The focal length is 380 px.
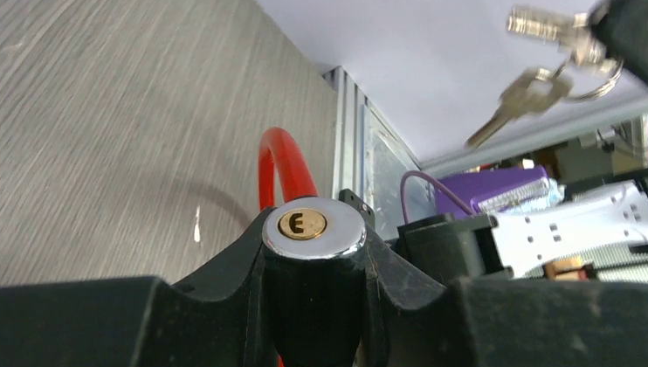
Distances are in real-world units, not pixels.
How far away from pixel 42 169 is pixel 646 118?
35.68 inches

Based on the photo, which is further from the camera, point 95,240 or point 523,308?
point 95,240

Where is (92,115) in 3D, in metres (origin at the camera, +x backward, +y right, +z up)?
(-0.230, -0.142, 0.041)

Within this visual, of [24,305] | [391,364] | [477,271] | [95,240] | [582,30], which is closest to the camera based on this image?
[24,305]

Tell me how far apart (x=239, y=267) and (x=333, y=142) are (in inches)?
15.53

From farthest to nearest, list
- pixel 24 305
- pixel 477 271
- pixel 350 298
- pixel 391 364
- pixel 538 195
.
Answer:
pixel 538 195, pixel 477 271, pixel 350 298, pixel 391 364, pixel 24 305

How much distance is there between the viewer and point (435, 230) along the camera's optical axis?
0.329m

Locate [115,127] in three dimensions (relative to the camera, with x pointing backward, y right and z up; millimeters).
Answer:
(-241, -133, 36)

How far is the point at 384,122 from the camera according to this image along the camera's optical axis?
648 mm

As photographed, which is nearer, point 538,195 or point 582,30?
point 582,30

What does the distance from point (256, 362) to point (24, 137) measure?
197mm

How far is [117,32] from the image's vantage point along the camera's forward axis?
26.2 centimetres

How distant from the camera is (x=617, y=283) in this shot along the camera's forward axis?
0.117ft

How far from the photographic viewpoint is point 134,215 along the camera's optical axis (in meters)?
0.234

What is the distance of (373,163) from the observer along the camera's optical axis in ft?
1.816

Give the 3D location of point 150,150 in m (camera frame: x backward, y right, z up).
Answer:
(-0.257, -0.118, 0.022)

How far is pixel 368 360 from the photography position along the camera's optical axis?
0.274ft

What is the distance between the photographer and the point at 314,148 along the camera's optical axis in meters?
0.437

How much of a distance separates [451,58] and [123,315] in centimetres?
57.1

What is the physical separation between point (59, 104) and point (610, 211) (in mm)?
460

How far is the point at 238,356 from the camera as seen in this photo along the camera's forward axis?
0.205 feet

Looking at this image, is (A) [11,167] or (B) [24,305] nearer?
(B) [24,305]

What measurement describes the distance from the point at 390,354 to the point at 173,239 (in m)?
0.220
